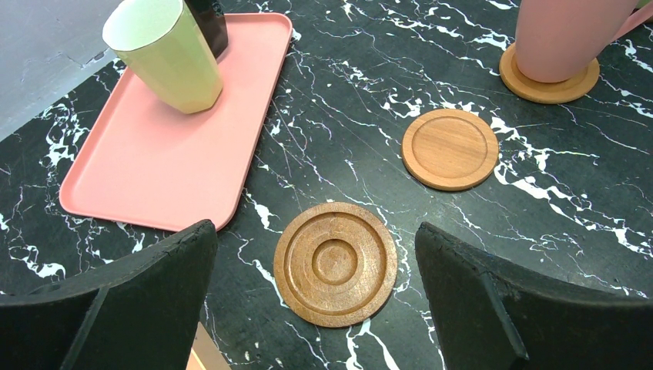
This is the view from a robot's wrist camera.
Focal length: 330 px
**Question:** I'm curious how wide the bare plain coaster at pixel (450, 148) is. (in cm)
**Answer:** 8.9

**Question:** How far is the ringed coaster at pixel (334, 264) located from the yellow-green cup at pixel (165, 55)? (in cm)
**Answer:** 25.0

